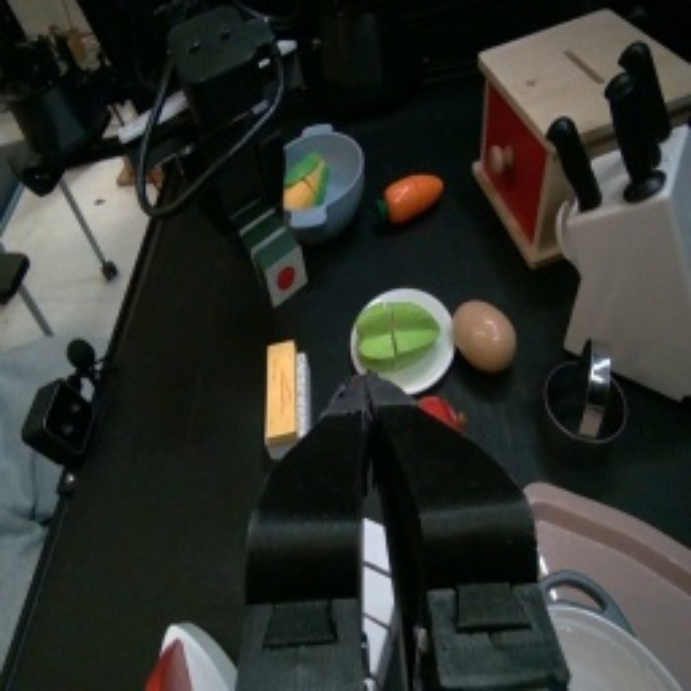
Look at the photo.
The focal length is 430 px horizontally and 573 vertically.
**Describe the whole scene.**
A black gripper points over a dark tabletop scattered with toy food, including a carrot, an egg and a green piece on a plate. A bowl, a knife block and a wooden box with a red front stand around them. Some dark equipment and cables can be seen at the upper left.

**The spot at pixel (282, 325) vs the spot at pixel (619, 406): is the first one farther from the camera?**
Yes

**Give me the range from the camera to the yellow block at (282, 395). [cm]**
37.1 cm.

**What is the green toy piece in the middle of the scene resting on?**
A small white plate.

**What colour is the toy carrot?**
The toy carrot is orange with a dark green top.

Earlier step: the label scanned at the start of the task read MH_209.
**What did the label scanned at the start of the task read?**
MH_209

